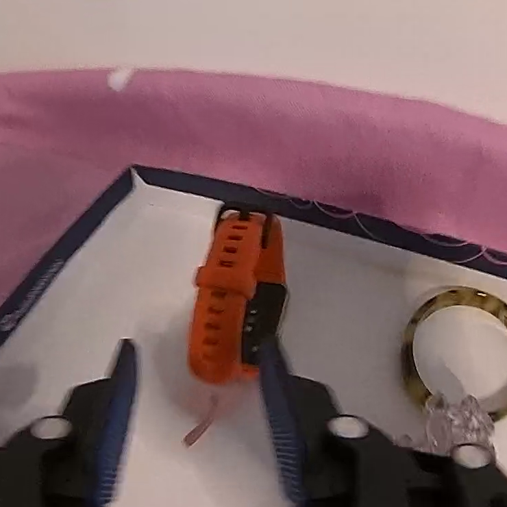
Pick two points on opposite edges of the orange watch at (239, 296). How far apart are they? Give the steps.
Real span ≈ 6.0 cm
Endpoints: (231, 380), (248, 207)
Span in pixels = sqrt((248 - 231)^2 + (380 - 207)^2) = 174 px
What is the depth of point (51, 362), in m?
0.193
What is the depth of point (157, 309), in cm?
20.1
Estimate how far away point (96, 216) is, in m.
0.226
